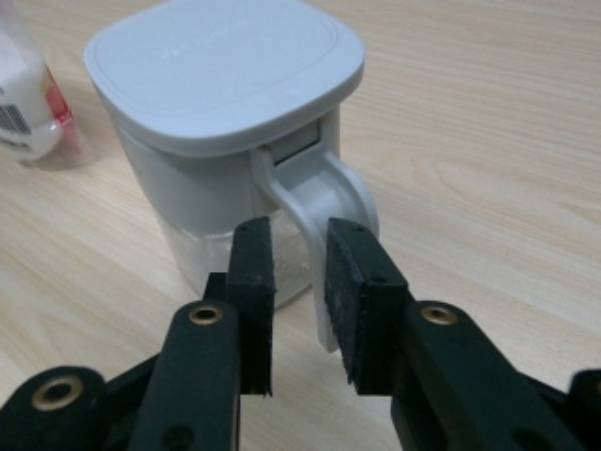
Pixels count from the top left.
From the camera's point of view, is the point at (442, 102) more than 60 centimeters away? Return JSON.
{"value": false}
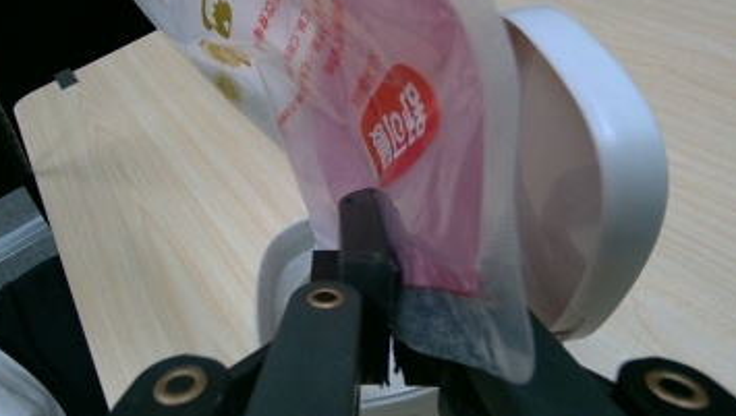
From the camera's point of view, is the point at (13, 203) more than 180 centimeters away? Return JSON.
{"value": false}
